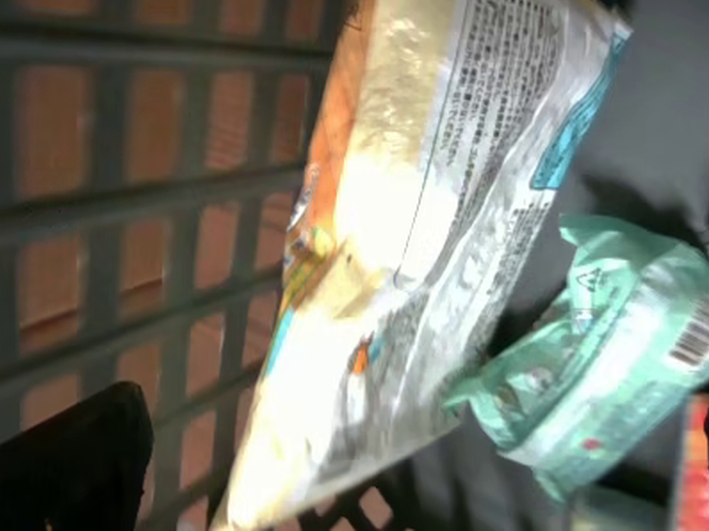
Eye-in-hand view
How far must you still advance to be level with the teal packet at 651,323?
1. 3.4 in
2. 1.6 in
1.
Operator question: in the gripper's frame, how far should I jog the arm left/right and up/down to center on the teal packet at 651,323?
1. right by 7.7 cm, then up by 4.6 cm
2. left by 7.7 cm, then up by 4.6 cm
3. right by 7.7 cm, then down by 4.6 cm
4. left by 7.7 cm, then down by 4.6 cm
3.
